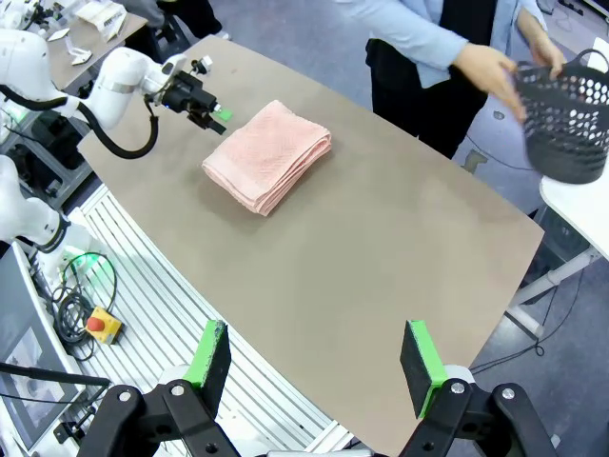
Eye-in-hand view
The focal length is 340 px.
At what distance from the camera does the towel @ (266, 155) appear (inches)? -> 28.6
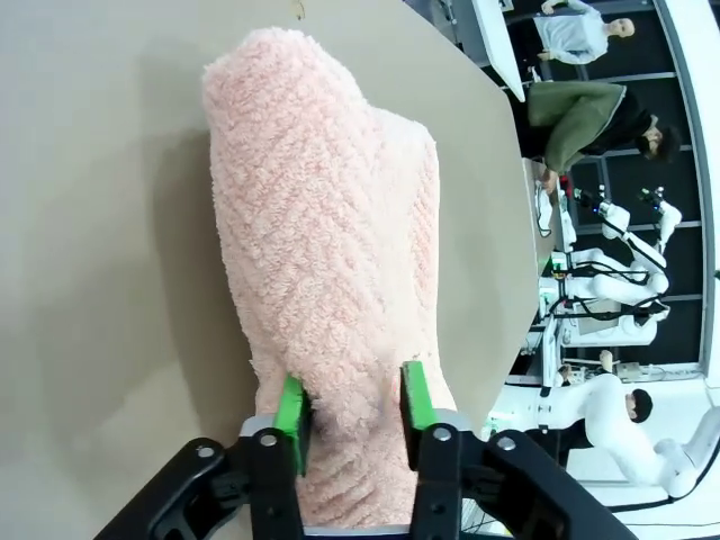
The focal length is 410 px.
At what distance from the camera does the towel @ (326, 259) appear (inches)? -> 5.5
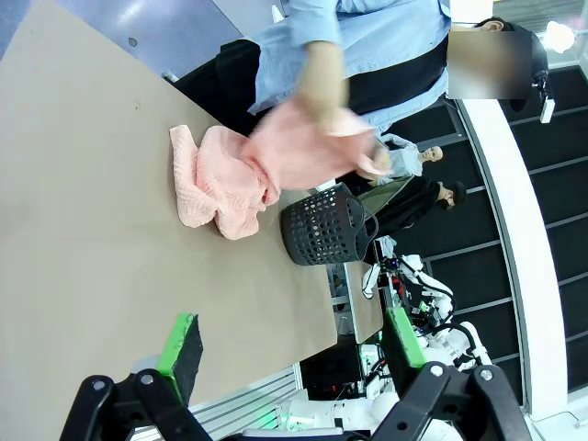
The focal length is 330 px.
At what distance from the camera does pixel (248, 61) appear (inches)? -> 27.6
